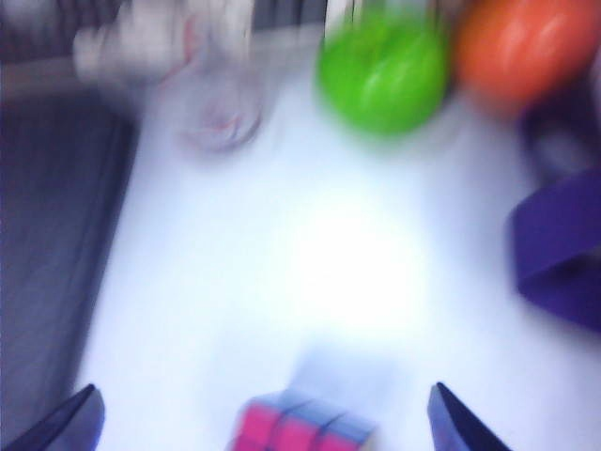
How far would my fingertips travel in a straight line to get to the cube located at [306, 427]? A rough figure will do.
12 centimetres
